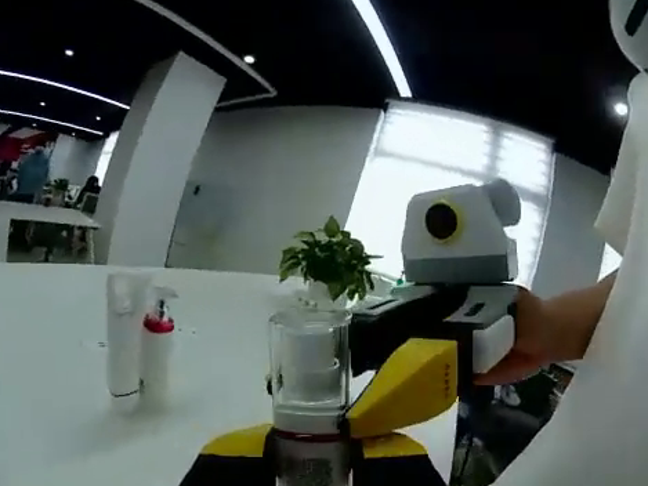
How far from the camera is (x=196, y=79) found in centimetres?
236.1

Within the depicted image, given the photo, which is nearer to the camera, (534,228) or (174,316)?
(174,316)

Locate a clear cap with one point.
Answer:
[310,365]

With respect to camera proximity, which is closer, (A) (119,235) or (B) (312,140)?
(A) (119,235)

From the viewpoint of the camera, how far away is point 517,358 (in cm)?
17.9

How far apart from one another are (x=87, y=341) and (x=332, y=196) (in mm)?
2494

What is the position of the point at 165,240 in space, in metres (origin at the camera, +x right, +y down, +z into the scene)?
(-1.527, -0.069, 2.539)

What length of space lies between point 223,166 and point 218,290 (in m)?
2.714

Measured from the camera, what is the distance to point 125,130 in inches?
88.05

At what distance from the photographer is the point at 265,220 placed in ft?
9.722

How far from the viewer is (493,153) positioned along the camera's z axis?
87.81 inches

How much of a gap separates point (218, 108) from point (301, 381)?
4.223 m

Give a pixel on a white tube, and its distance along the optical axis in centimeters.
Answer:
(123, 336), 25.6 centimeters

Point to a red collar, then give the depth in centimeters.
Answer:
(159, 323), 29.5 centimeters

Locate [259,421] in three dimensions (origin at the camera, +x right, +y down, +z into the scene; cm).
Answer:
(-9.2, 25.1, 35.1)

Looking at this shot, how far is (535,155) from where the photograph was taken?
2.067 m

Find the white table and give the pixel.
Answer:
(20,413)

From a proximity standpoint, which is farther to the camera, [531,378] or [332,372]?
[531,378]

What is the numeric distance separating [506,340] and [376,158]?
2.730m

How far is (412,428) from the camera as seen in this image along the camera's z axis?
1.445ft

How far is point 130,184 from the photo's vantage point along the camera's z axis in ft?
6.903
